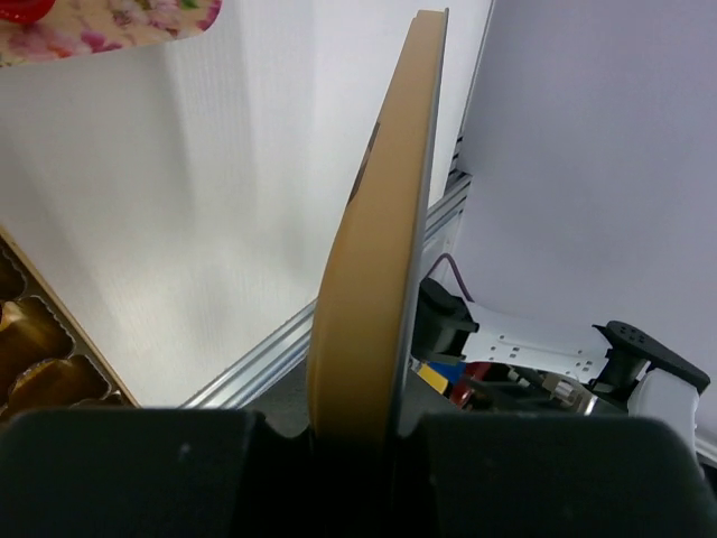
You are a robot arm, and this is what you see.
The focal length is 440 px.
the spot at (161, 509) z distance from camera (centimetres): 3
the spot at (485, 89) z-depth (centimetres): 69
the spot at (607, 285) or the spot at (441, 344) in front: spot at (441, 344)
